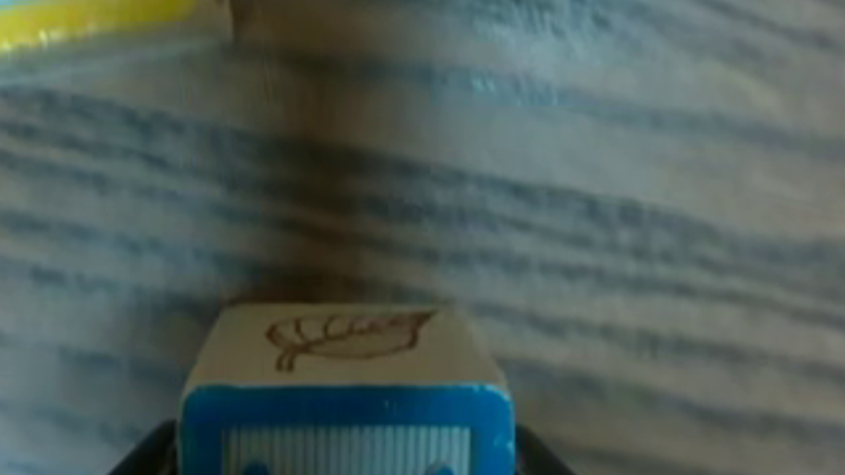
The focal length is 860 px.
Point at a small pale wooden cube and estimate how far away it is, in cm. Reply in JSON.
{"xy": [349, 418], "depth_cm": 7.5}
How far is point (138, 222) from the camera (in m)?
0.104
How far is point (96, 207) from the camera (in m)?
0.104
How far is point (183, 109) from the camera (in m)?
0.103
